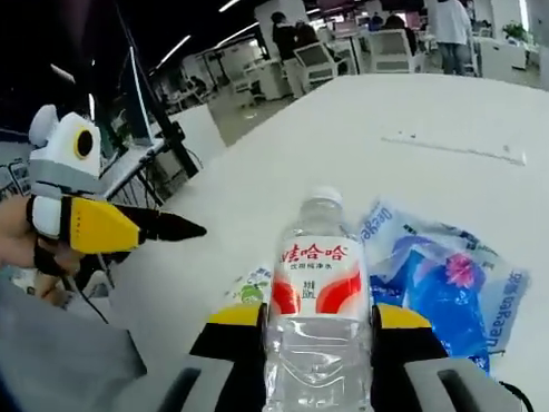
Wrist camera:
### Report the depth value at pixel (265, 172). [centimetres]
49.4

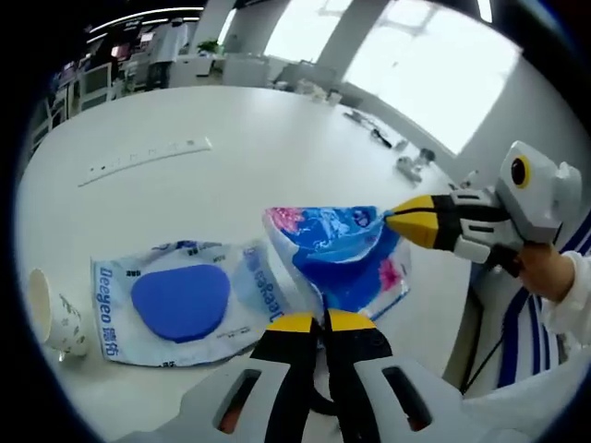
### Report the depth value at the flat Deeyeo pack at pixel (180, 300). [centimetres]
14.4

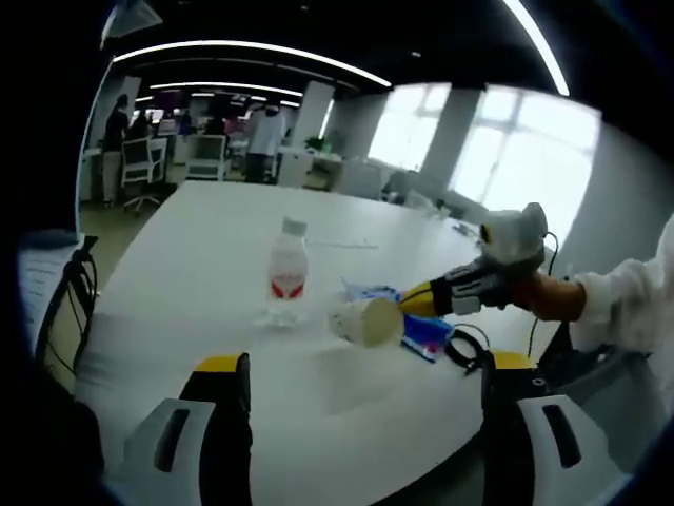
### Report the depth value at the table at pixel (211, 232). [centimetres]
49.9

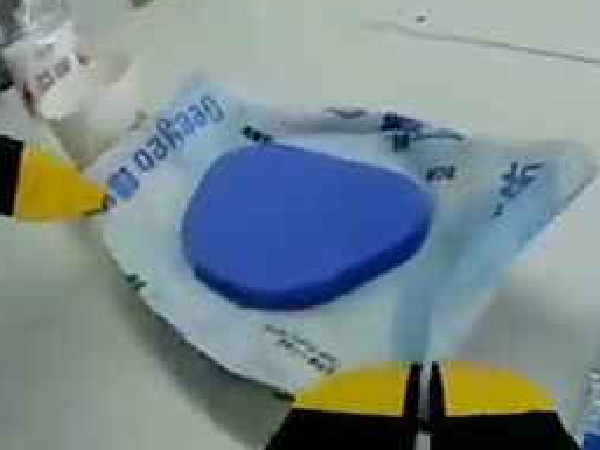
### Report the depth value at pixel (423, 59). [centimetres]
34.4

